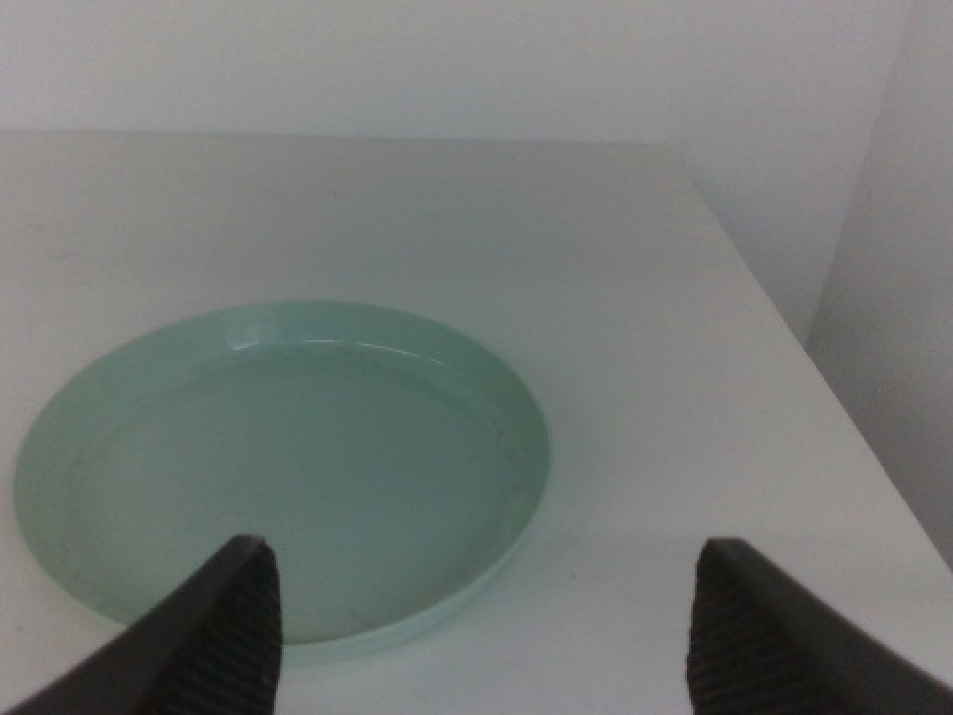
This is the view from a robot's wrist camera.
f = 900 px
TCP to the green bowl at (x=286, y=461) along tool axis - 21 centimetres
sideways alignment to the green bowl at (x=286, y=461) - left by 7 centimetres
